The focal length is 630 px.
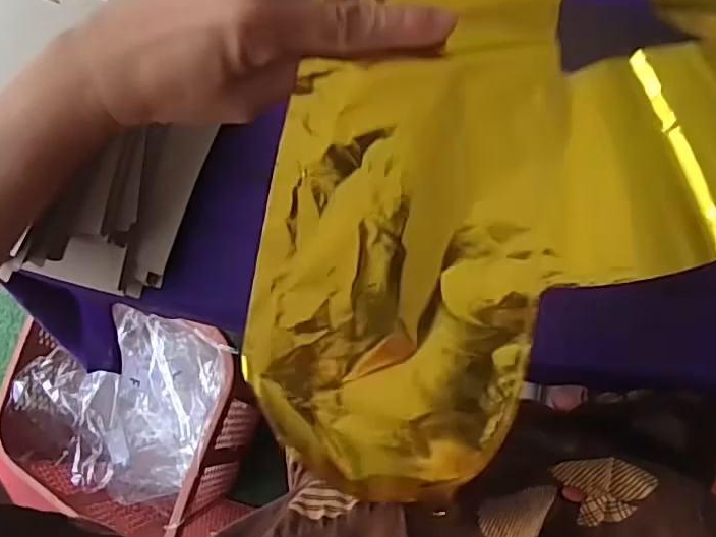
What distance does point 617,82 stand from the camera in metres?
0.239

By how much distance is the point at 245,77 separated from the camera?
22.7 cm

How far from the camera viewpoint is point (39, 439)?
0.940 m

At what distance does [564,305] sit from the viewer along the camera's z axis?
0.357 metres

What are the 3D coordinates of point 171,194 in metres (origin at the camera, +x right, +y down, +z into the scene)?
(-0.127, -0.045, 0.406)

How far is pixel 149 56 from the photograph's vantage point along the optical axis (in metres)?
0.217

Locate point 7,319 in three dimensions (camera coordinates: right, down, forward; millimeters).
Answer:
(-859, 144, 1340)

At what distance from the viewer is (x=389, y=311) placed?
24.2 cm

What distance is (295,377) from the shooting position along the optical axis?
24.6cm

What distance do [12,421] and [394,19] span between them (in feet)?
3.300

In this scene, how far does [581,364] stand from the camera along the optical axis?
369 millimetres

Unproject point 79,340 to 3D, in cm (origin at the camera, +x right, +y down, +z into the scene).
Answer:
(-29.3, 8.0, 60.4)

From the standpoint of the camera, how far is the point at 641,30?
24.2 cm
